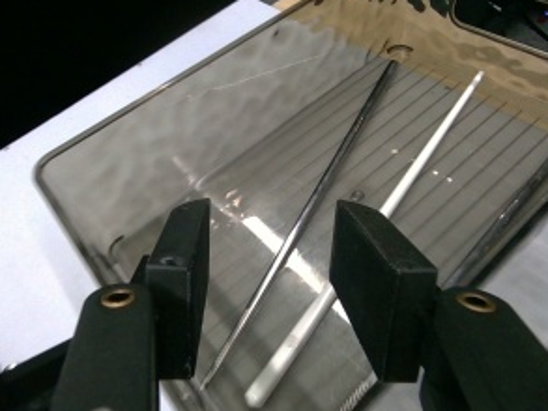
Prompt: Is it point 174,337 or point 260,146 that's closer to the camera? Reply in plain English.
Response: Point 174,337 is nearer.

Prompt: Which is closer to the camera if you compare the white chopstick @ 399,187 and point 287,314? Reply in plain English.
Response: Point 287,314 is closer to the camera.

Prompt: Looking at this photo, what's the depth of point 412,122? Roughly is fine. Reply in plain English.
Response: Its depth is about 26 cm.

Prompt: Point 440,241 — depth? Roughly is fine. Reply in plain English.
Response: Depth: 22 cm.

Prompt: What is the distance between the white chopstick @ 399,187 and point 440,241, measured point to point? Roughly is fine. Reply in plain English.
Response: roughly 4 cm

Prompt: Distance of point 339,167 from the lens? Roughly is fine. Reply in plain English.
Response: Estimated at 25 cm.

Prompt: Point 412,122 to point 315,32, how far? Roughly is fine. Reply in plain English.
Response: That's roughly 8 cm.

